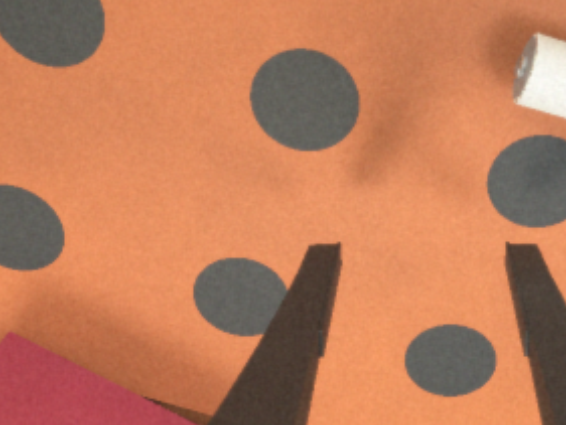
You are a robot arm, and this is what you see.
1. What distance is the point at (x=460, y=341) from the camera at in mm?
181 millimetres
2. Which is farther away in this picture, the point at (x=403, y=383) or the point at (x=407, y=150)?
the point at (x=403, y=383)
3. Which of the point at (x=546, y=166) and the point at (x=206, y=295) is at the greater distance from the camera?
the point at (x=206, y=295)
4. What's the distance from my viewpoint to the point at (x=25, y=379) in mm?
193 millimetres
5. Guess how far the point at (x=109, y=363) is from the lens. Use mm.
203 millimetres
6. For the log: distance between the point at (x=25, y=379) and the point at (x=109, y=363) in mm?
19 millimetres
